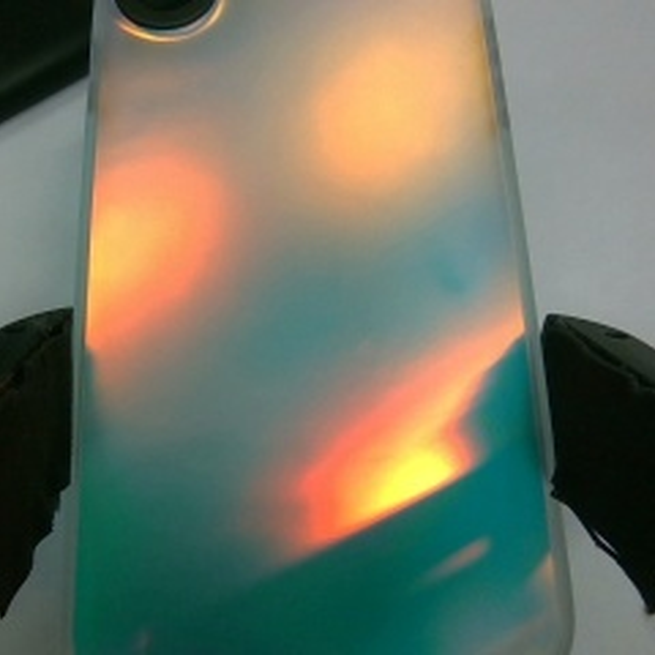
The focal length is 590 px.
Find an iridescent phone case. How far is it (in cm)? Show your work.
Location: (317, 511)
Edges: (83, 327), (533, 327)
Span in the image = 533 - 83 = 450 px
Real span ~ 6.4 cm
Distance from the camera = focal length * real span / span in the image = 590 * 6.4 / 450 = 8.4 cm
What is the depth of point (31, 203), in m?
0.138
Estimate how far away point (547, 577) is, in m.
0.079
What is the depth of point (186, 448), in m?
0.079
